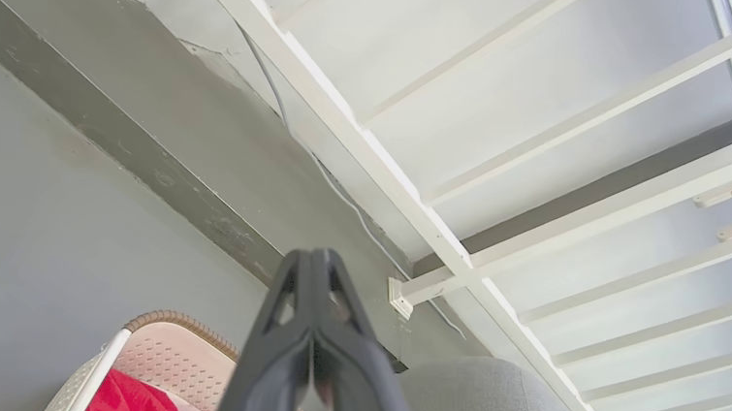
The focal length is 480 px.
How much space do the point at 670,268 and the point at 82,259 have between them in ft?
3.275

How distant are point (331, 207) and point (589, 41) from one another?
564 mm

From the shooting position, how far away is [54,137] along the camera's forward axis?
54.8 cm

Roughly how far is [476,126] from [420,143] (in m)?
0.119

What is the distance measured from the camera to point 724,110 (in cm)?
99.6

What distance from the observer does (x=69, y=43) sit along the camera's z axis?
0.547 metres

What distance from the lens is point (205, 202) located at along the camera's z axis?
0.663 m

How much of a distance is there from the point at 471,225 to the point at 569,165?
243 millimetres

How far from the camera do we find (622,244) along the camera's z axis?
43.59 inches

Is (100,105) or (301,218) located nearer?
(100,105)

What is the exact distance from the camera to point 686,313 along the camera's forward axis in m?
1.132

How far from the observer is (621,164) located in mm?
1074

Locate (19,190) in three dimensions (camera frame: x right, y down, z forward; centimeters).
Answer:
(-38.4, -1.9, 47.6)

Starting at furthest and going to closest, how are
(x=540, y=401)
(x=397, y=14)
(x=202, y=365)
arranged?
(x=397, y=14), (x=540, y=401), (x=202, y=365)

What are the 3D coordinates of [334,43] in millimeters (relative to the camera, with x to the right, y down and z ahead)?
(-61, -308, 920)

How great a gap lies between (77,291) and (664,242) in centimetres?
111.5

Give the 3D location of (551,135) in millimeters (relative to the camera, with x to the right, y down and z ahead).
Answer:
(276, -105, 771)

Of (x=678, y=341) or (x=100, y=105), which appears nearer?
(x=100, y=105)

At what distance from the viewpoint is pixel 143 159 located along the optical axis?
61.6cm

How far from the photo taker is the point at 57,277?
0.471m

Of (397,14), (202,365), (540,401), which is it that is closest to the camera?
(202,365)

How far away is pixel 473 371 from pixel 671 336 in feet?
2.068

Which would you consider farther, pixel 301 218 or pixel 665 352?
pixel 665 352
